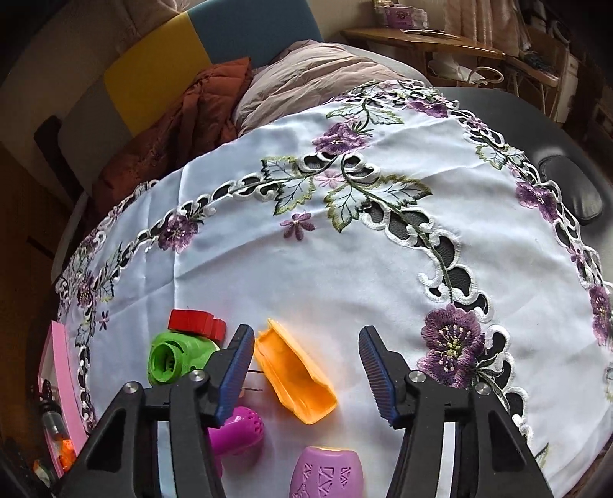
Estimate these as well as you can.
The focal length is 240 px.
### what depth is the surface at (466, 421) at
5.4 cm.

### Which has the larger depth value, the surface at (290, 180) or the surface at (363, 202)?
The surface at (290, 180).

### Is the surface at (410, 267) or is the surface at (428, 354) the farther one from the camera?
The surface at (410, 267).

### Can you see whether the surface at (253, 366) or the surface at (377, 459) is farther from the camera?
The surface at (253, 366).

